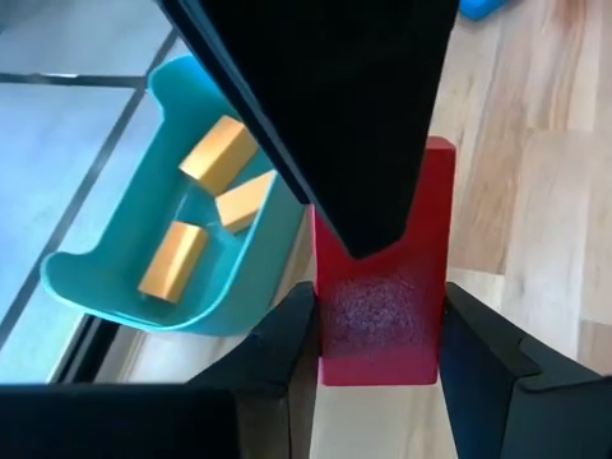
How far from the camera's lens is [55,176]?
1.941 meters

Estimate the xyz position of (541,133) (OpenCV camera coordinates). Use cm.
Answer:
(17.6, -7.2, 29.5)

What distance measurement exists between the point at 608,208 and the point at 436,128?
13.8cm

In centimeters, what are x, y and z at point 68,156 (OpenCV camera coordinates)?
(-108.6, -33.7, 198.3)

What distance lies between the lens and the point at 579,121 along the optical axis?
288 mm

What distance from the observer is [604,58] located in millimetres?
305

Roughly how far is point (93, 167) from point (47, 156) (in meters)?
0.307

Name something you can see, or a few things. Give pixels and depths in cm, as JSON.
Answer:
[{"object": "red bar block", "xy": [378, 296], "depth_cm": 8.9}, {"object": "teal bin", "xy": [121, 273], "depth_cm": 32.5}]

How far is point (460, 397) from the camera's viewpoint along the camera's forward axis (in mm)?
80

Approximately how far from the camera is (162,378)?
12.36 inches

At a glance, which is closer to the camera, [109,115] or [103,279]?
[103,279]

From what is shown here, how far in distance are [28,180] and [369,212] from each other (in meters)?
2.317

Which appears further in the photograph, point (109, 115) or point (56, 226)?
point (109, 115)

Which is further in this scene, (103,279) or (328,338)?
(103,279)

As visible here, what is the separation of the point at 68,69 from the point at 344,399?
2657 mm

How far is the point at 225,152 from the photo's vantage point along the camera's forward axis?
1.145ft

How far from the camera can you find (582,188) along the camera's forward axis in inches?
10.47

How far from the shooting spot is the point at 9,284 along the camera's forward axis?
171.5 cm
